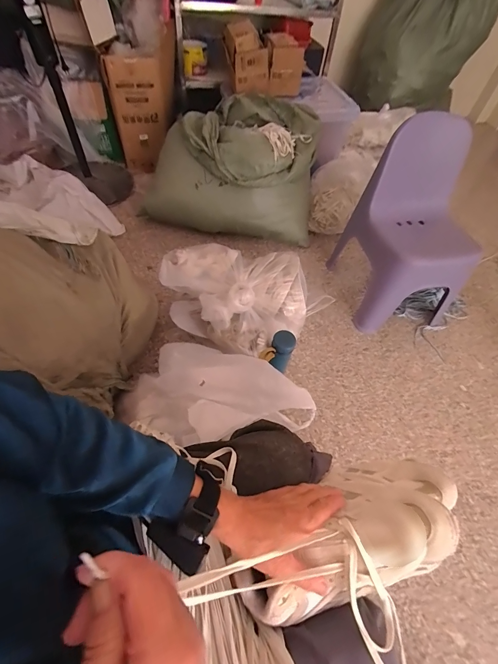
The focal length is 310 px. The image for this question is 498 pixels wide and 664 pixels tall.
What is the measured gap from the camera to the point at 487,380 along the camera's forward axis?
1.068 m

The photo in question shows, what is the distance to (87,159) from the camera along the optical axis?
1523mm

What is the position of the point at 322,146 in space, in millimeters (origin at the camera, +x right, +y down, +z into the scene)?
(343, -871, 1456)

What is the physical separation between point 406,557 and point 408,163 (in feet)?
3.310

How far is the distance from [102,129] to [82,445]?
154.5cm

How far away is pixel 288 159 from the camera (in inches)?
44.78

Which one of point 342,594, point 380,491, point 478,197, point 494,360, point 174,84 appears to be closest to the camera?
point 342,594

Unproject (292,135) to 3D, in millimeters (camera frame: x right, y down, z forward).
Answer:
(162, -737, 1162)

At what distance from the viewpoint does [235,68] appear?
45.50 inches

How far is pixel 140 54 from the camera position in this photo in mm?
1132

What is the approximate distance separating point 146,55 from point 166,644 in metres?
1.561

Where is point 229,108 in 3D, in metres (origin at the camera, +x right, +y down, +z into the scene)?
(-0.076, -0.865, 1.201)

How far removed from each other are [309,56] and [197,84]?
1.656 feet

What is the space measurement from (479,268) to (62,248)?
1.621 m

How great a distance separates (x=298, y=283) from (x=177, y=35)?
107.7 centimetres

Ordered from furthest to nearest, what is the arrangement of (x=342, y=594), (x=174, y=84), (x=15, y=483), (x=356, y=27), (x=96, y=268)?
1. (x=356, y=27)
2. (x=174, y=84)
3. (x=96, y=268)
4. (x=342, y=594)
5. (x=15, y=483)

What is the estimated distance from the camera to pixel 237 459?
1.414ft

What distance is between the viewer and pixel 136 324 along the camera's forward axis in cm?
84.6

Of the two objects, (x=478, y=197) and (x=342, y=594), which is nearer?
(x=342, y=594)

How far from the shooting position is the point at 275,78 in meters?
1.225

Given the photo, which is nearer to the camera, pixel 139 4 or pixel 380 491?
pixel 380 491

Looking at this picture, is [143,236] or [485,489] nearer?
[485,489]

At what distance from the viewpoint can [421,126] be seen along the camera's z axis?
86.6 centimetres
